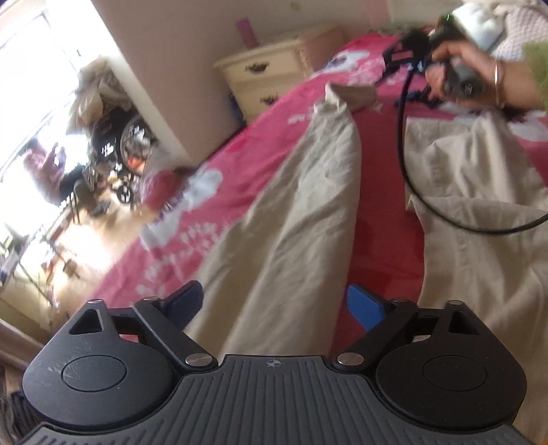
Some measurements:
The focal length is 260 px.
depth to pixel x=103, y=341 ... 6 centimetres
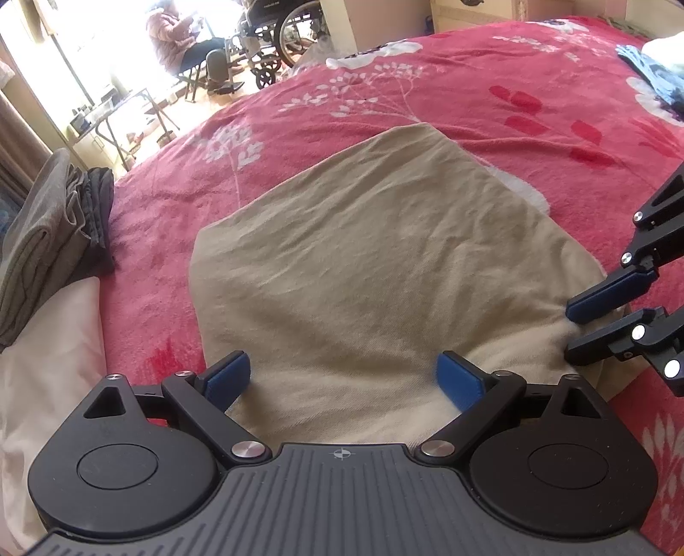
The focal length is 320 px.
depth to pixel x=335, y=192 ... 22 centimetres
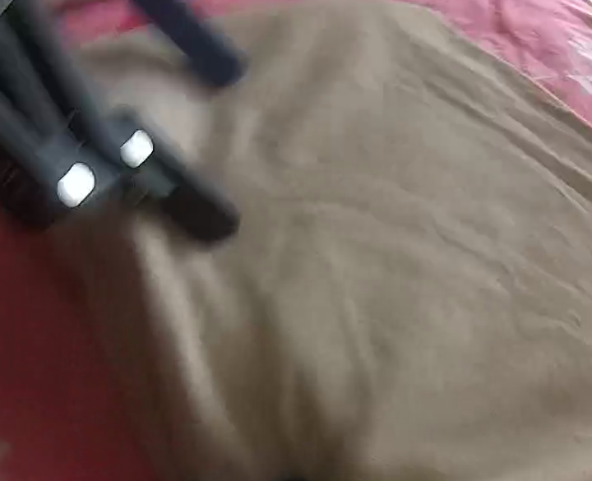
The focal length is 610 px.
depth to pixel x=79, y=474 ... 15 centimetres
